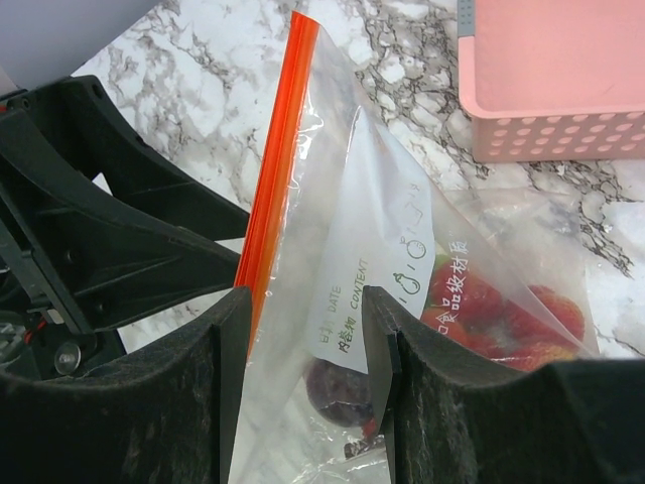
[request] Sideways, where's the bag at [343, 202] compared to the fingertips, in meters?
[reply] right 0.016 metres
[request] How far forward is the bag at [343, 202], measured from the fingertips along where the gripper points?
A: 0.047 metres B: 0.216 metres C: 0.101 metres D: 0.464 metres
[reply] A
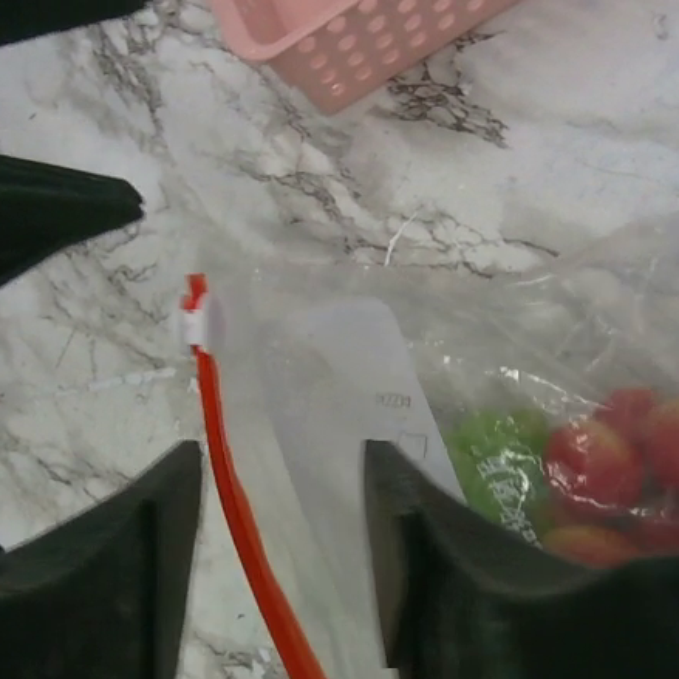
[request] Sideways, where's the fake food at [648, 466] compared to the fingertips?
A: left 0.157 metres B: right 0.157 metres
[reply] B
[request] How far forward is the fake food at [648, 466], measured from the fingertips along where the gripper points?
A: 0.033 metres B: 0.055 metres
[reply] B
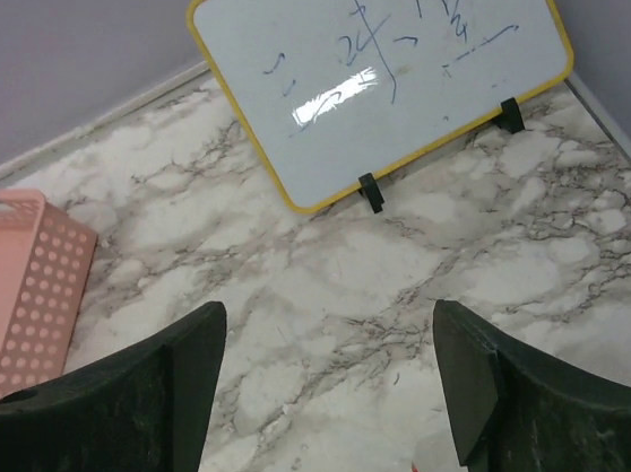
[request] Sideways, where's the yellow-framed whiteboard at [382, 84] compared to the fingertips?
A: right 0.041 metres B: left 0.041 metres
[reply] A
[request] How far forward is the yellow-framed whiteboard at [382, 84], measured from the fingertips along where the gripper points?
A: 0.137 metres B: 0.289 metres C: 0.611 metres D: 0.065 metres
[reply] B
